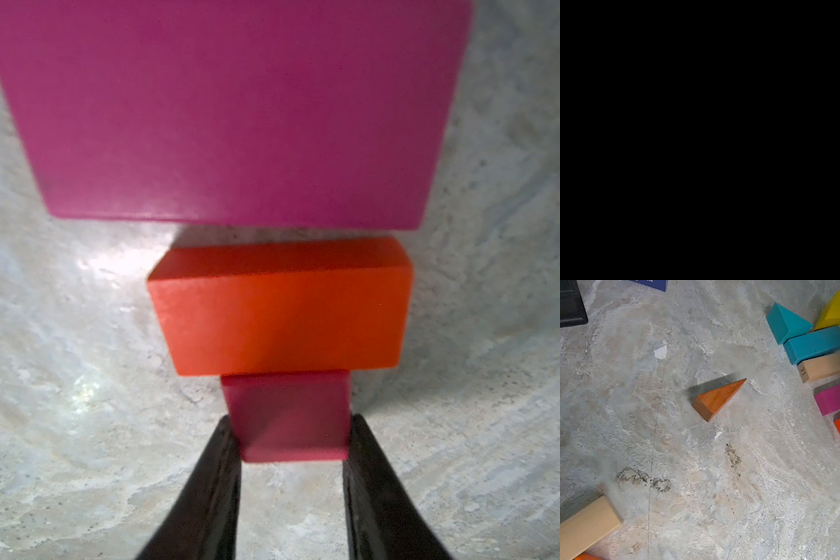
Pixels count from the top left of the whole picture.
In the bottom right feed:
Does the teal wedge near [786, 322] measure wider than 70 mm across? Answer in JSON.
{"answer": false}
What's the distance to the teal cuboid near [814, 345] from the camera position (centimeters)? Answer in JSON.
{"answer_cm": 34.7}
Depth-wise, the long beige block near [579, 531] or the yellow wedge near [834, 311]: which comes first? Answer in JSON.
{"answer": "long beige block"}
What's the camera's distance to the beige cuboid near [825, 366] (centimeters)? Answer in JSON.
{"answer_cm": 34.8}
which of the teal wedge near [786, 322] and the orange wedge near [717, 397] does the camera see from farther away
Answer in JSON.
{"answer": "teal wedge"}
